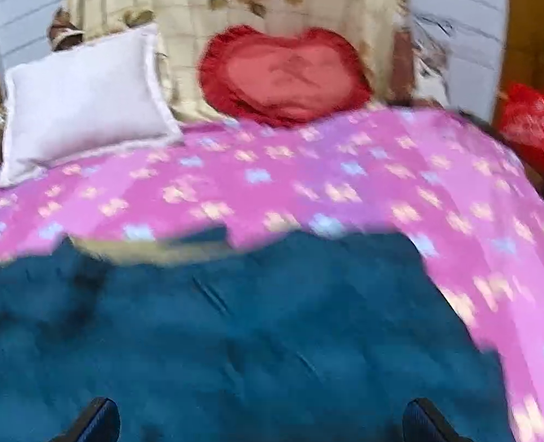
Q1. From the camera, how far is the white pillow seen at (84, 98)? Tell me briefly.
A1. About 64 cm from the camera.

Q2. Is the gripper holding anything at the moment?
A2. Nothing clearly visible in its grip

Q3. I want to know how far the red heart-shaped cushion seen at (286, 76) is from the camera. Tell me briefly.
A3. Its depth is about 83 cm.

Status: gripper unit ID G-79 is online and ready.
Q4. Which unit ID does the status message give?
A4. G-79

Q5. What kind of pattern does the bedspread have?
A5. It has small pale yellow and light blue flower-like shapes scattered over a pink background.

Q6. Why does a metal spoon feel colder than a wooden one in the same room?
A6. Metal conducts heat away from your hand faster than wood does.

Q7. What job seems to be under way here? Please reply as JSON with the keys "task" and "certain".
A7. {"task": "handling or folding a dark blue garment on a bed", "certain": false}

